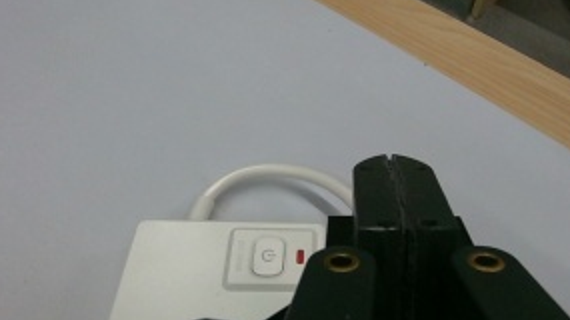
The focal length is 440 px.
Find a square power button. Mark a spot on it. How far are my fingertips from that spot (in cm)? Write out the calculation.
Where the fingertips would meet: at (385, 189), depth ≈ 11.2 cm
Square power button: at (271, 253), depth ≈ 18.9 cm
Ahead = object depth - fingertip depth = 18.9 - 11.2 = 7.7 cm
Right of the fingertips ≈ -4.4 cm
Down from the fingertips ≈ 3.2 cm
Total distance = √(ahead² + right² + down²) = √(7.7² + (-4.4)² + 3.2²) = 9.4 cm
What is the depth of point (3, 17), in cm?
31.2
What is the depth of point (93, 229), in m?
0.217
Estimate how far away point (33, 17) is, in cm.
31.5
